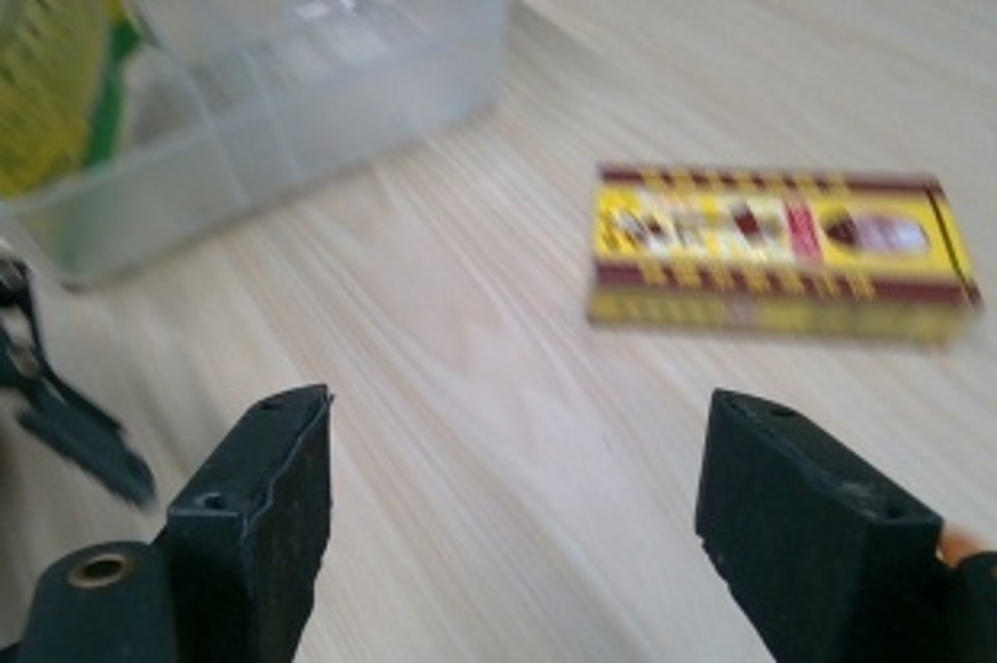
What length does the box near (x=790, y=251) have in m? ~0.120m.
